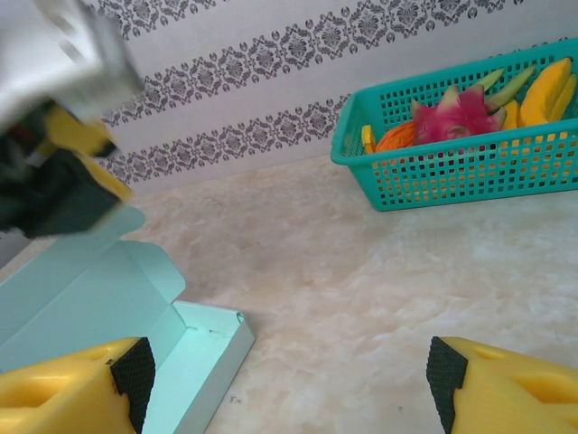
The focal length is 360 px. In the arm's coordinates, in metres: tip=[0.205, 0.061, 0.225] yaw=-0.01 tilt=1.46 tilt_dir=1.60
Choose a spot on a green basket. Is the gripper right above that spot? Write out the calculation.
Green basket: at (530, 160)
Spot straight below the gripper: below the image
Offset right in the image ≈ 0.228 m
Offset up in the image ≈ 0.298 m
Image right, in the arm's axes = (cos(yaw), sin(yaw)) = (cos(-0.01), sin(-0.01)) = (1.000, -0.010)
Image up, in the arm's axes = (-sin(yaw), cos(yaw)) = (0.010, 1.000)
Move = offset right * image right + offset up * image up = 0.228 * (1.000, -0.010) + 0.298 * (0.010, 1.000) = (0.231, 0.296) m
Target = tip + move = (0.205, 0.061) + (0.231, 0.296) = (0.436, 0.357) m
Length of the move = sqrt(0.231^2 + 0.296^2) = 0.375 m
Lined up (within 0.02 m)? 0.375 >= 0.02, so no
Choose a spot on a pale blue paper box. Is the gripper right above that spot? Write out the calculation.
Pale blue paper box: at (97, 288)
Spot straight below the gripper: below the image
Offset right in the image ≈ -0.226 m
Offset up in the image ≈ 0.193 m
Image right, in the arm's axes = (cos(yaw), sin(yaw)) = (cos(-0.01), sin(-0.01)) = (1.000, -0.010)
Image up, in the arm's axes = (-sin(yaw), cos(yaw)) = (0.010, 1.000)
Move = offset right * image right + offset up * image up = -0.226 * (1.000, -0.010) + 0.193 * (0.010, 1.000) = (-0.224, 0.195) m
Target = tip + move = (0.205, 0.061) + (-0.224, 0.195) = (-0.019, 0.256) m
Length of the move = sqrt((-0.224)^2 + 0.195^2) = 0.297 m
Lined up (within 0.02 m)? 0.297 >= 0.02, so no
